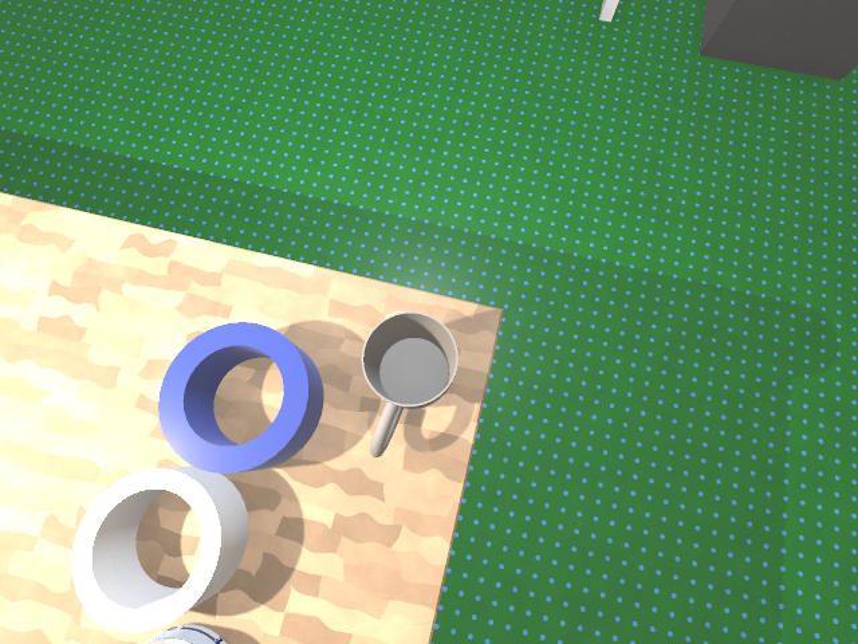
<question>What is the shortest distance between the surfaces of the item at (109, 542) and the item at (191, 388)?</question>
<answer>0.3 inches</answer>
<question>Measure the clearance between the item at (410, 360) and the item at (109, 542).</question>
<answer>4.4 inches</answer>
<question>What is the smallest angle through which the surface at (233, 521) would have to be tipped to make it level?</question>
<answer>90 degrees</answer>
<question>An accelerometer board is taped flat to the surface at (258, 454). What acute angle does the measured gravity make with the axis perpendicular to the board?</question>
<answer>1 degree</answer>
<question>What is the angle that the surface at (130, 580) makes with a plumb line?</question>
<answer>0 degrees</answer>
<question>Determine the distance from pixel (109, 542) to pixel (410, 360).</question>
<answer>10.2 inches</answer>
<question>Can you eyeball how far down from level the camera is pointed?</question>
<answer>74 degrees</answer>
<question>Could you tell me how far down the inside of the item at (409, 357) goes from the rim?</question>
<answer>2.3 inches</answer>
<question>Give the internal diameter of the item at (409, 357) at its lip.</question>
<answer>2.7 inches</answer>
